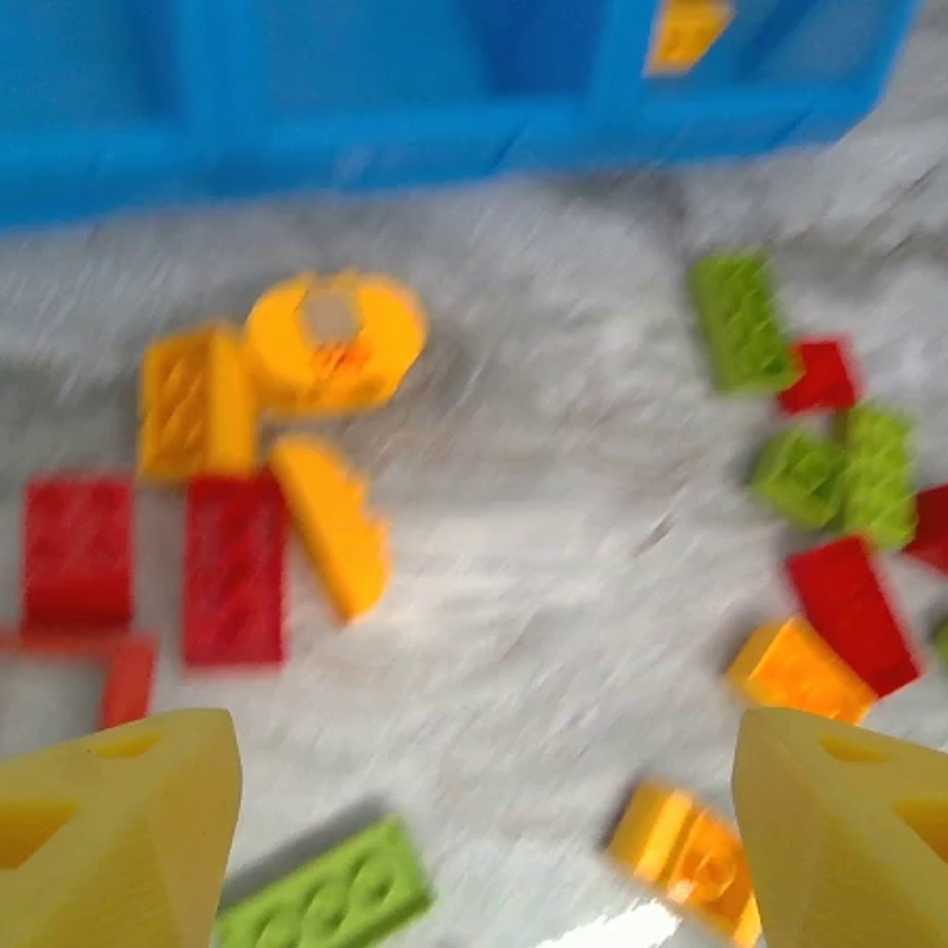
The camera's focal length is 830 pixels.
Where does the lime green flat plastic brick at x=328, y=896 sit relative to the end effector, in its frame, along all three axes? Left: 49 millimetres; down: 169 millimetres; forward: 103 millimetres.
Q: in the tool frame, how should the end effector translate to align with the long bright blue plastic bin at x=1, y=167? Left: 148 millimetres; up: 39 millimetres.
The orange-yellow flat plastic brick at x=197, y=404 sits on which side of the fingers, left or right? Left.
What distance along the pointing axis separates the jaws from the orange-yellow sloped plastic brick at x=334, y=526? About 163 millimetres.
The orange-yellow sloped plastic brick at x=334, y=526, left or right of the fingertips, and how much? Left: 49 millimetres.
Along the approach vector, what's the offset from the TCP to the orange-yellow flat plastic brick at x=197, y=404? About 183 millimetres.
